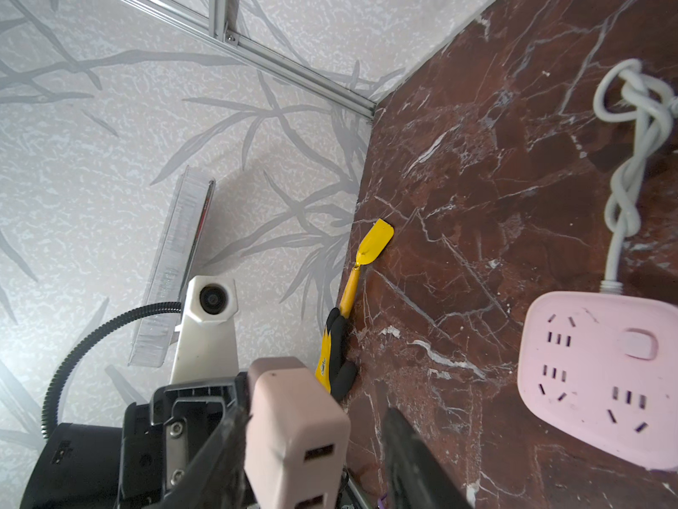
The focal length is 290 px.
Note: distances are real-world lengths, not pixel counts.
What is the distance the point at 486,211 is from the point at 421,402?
0.241 metres

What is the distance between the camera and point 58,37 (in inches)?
19.91

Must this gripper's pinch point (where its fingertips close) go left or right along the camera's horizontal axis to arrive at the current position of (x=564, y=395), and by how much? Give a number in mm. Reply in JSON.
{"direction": "right", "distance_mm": 179}

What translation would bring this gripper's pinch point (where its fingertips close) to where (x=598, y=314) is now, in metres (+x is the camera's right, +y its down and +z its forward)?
(0.197, -0.011, 0.134)

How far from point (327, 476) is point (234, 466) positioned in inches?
1.31

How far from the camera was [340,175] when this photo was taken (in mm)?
764

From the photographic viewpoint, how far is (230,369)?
0.676ft

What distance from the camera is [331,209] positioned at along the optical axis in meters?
0.755

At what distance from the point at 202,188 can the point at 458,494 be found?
0.581 meters

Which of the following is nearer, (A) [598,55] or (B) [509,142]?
(A) [598,55]

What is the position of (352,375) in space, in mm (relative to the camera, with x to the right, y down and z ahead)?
(22, 206, 525)

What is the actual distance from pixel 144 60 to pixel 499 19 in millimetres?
654

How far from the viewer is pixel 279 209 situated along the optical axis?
69.8 cm

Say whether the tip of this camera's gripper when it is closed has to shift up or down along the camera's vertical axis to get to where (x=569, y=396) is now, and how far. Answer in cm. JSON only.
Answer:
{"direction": "down", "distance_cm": 4.7}

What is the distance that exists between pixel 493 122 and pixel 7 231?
0.829 metres

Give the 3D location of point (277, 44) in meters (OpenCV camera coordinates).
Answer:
(-0.140, -0.439, 0.632)

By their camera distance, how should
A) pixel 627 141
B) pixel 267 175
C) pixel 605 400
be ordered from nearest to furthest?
pixel 605 400 < pixel 627 141 < pixel 267 175

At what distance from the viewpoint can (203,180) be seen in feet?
1.749

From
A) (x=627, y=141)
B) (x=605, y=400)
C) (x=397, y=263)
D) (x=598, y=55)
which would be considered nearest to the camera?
(x=605, y=400)

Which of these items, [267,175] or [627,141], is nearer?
[627,141]

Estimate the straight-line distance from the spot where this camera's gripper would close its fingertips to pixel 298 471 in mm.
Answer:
14

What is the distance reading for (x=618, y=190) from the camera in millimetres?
239

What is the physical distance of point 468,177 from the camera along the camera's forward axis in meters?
0.408

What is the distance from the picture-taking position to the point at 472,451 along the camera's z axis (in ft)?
1.030

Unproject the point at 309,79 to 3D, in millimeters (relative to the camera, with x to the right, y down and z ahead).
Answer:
(-77, -400, 700)

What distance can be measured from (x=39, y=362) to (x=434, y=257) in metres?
0.745
